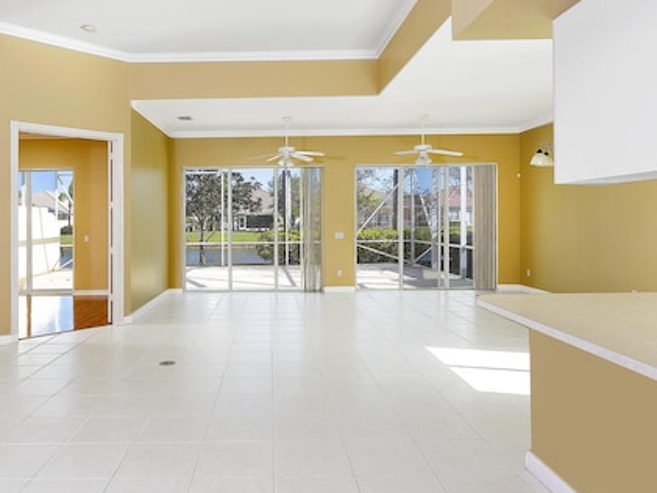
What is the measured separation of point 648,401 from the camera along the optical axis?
190cm

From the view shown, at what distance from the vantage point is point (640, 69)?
1863 mm

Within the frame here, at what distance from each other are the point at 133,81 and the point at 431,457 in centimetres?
528

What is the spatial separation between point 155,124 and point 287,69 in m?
2.57

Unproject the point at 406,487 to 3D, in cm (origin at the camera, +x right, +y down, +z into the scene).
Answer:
(36, 116, 250)

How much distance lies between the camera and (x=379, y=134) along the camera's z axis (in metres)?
8.84

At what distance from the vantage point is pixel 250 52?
583cm

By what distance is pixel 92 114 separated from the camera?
5423mm

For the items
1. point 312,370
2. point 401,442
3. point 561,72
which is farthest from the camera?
point 312,370

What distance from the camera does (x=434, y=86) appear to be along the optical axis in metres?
5.86

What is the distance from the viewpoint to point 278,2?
4475mm

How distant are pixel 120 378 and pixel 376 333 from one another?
113 inches

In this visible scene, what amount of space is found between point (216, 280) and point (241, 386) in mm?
5440

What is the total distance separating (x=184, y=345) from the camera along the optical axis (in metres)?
5.02

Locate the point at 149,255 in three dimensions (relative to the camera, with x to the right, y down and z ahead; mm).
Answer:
(-2657, 126, 6977)

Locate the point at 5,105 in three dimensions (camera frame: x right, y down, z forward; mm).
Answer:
(-3365, -1469, 4677)

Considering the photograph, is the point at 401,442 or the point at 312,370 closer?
the point at 401,442

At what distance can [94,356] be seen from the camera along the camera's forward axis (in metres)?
4.53

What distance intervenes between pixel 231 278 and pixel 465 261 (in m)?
4.31

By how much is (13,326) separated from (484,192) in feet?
25.5

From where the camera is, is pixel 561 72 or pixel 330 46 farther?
pixel 330 46

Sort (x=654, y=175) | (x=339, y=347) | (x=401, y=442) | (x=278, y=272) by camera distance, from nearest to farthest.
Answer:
(x=654, y=175) < (x=401, y=442) < (x=339, y=347) < (x=278, y=272)

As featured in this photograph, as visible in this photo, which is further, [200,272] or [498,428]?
[200,272]
